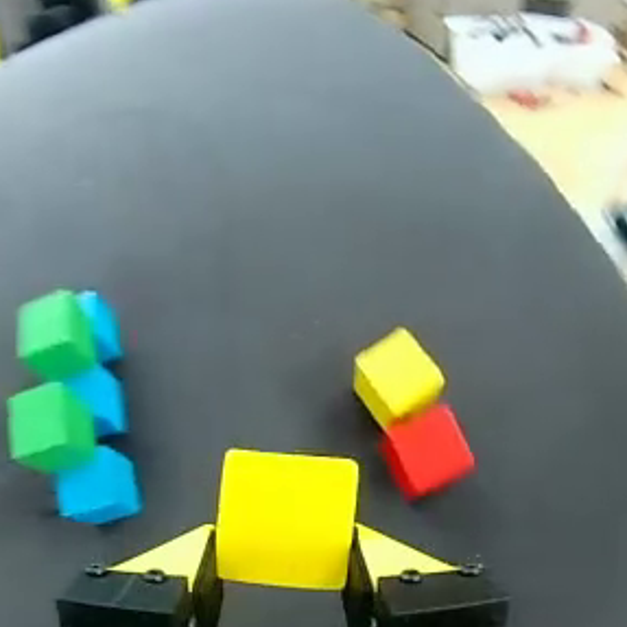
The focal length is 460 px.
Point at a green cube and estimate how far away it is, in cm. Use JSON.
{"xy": [49, 422], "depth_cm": 18.0}
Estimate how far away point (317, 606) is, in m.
0.193
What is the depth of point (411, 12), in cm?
163.7
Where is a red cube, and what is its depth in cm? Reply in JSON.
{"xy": [427, 455], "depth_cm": 18.9}
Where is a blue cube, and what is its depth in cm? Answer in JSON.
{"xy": [97, 494], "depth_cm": 19.4}
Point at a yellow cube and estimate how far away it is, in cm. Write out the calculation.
Pixel: (287, 510)
Edges: (217, 514), (352, 526)
Apparent size = √((352 - 217)² + (526 - 514)²) = 136 px
Real size ≈ 3.2 cm
Depth = focal length · real size / apparent size = 460 · 3.2 / 136 = 10.8 cm
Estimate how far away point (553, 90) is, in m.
1.541
